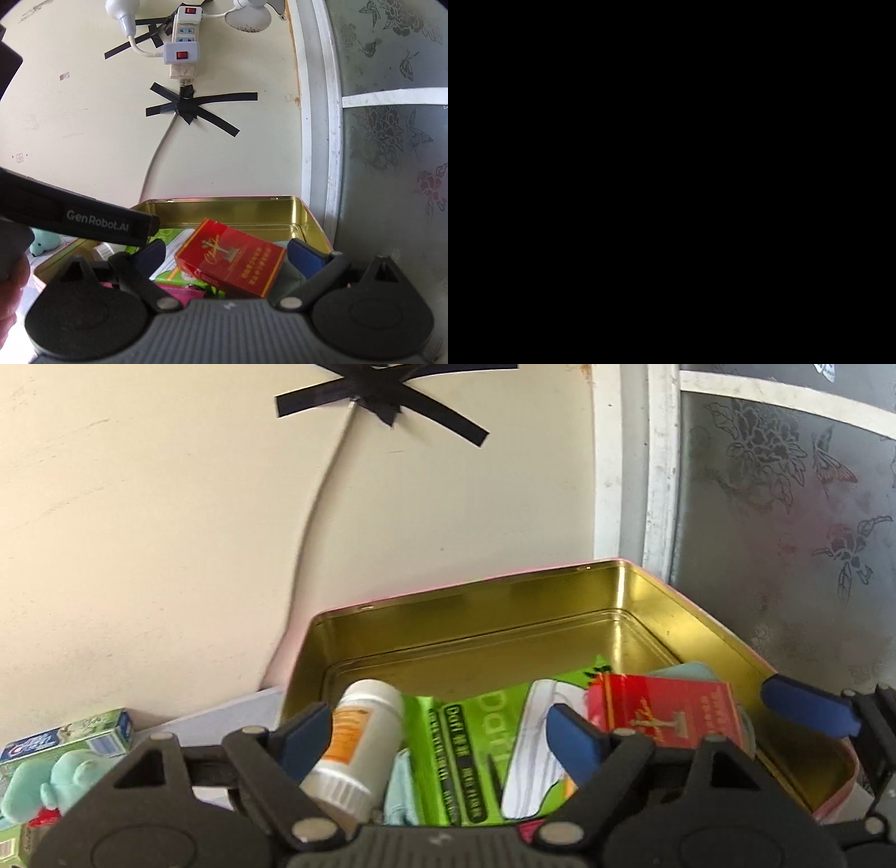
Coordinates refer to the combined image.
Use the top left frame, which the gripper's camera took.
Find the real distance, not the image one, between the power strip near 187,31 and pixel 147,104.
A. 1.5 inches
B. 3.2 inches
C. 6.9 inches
C
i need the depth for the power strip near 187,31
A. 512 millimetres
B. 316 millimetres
B
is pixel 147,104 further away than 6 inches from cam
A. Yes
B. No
A
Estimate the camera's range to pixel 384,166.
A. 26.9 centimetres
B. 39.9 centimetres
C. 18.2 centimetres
A
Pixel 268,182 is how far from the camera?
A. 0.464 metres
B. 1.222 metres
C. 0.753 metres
A
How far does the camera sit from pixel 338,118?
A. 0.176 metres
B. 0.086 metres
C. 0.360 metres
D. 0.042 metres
C
